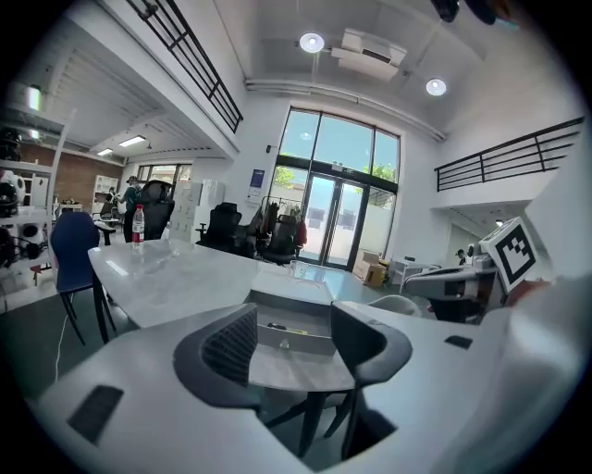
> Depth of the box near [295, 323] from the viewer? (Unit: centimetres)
It's about 33.9 cm away.
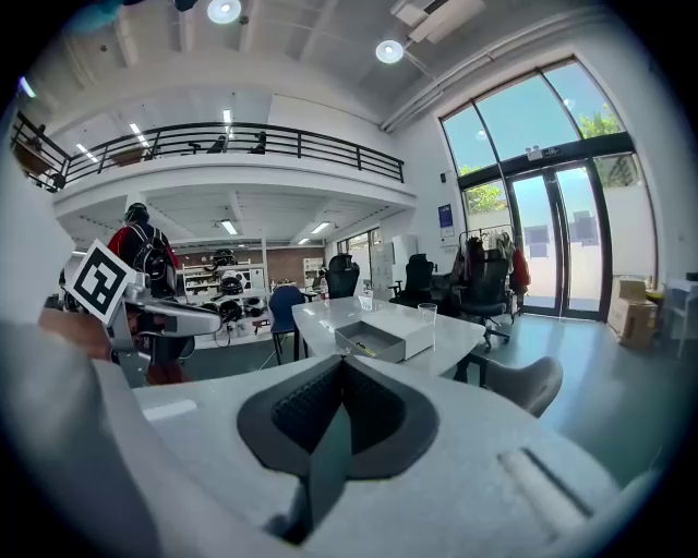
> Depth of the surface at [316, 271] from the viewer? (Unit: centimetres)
It's about 587.4 cm away.
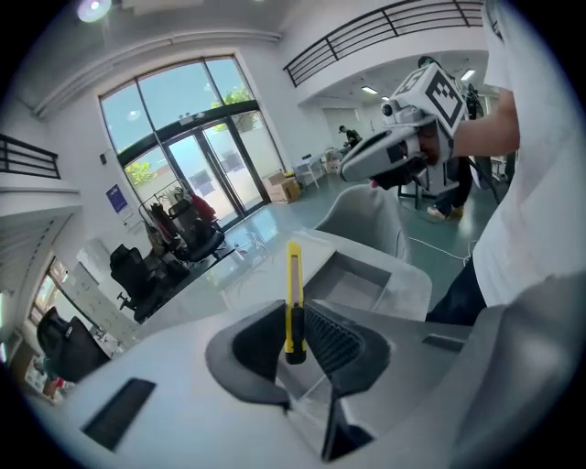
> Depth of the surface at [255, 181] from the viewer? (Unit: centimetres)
It's about 341.9 cm away.
